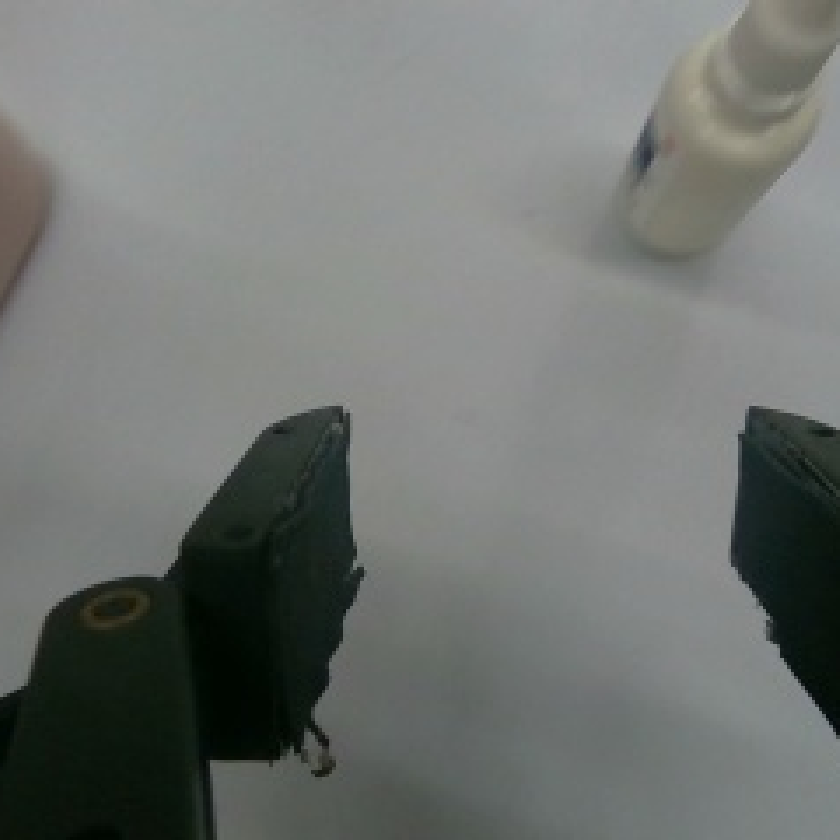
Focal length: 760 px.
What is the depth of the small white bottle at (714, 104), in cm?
14.2
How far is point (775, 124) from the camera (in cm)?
13.7
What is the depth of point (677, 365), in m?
0.188
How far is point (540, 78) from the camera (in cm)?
19.8
